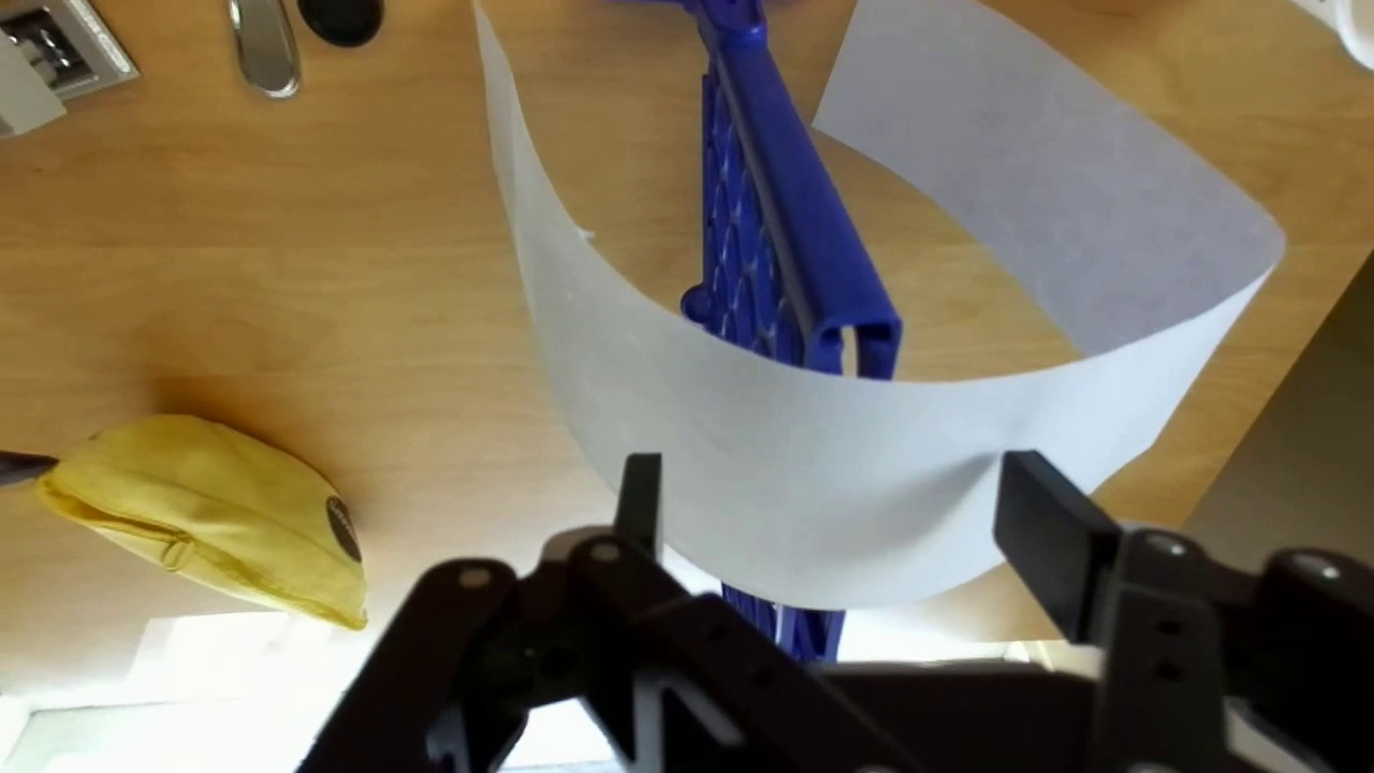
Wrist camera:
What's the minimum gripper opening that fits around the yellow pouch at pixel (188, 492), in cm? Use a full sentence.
Width-wise, the yellow pouch at pixel (188, 492) comes in at 8.6cm.
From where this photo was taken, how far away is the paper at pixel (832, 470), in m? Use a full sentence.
In camera coordinates, the paper at pixel (832, 470) has a depth of 0.161m.
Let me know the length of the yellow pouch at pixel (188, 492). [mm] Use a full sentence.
At its longest, the yellow pouch at pixel (188, 492) measures roughly 177mm.
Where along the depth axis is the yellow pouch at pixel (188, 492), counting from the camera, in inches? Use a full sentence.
From the lens, the yellow pouch at pixel (188, 492) is about 16.4in away.
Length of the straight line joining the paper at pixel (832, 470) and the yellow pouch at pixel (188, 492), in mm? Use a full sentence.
Going straight from the paper at pixel (832, 470) to the yellow pouch at pixel (188, 492) covers 392mm.
